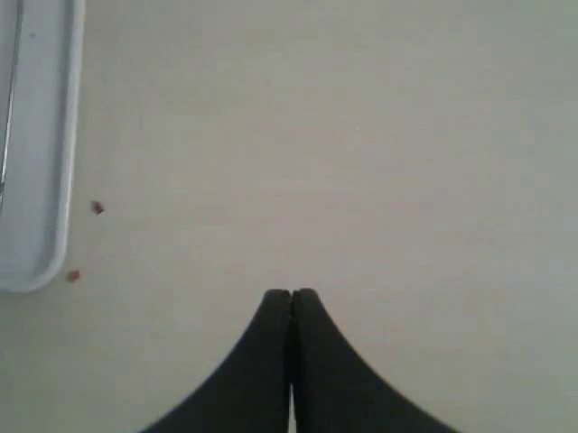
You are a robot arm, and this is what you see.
Along the approach axis only, how far from the fingertips to the thin metal skewer seen at <19, 13>? (in centimeters) -> 23.7 cm.
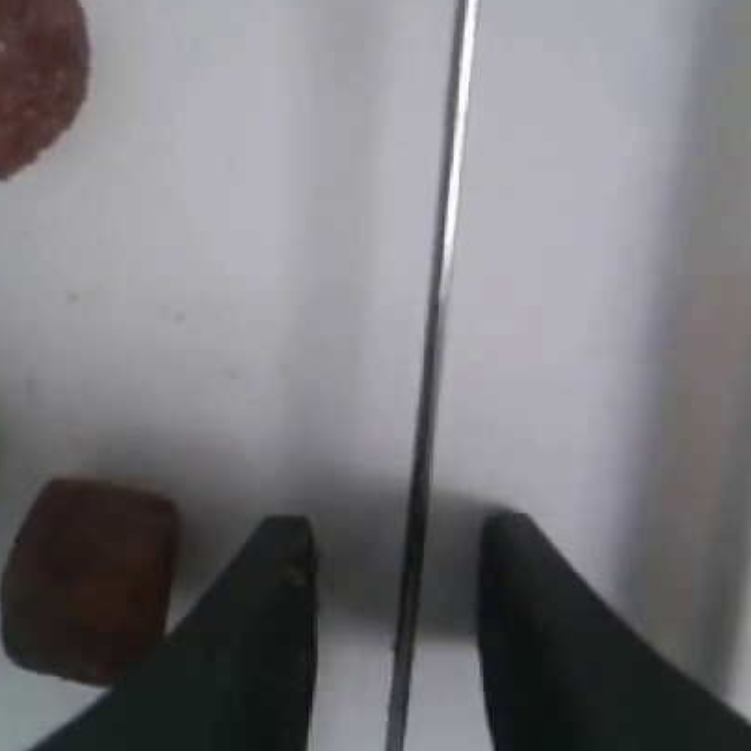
Along the approach axis only, how far from the fingertips to the thin metal skewer seen at <424, 495>? (in centimeters) -> 0.5 cm.
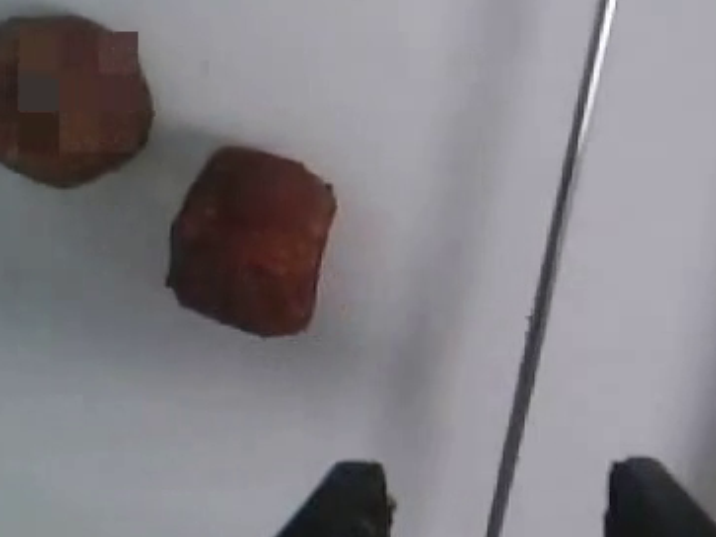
Along the approach axis only, how far from the fingertips to the tray seen at <359, 2>? (in centimeters) -> 4.0 cm.
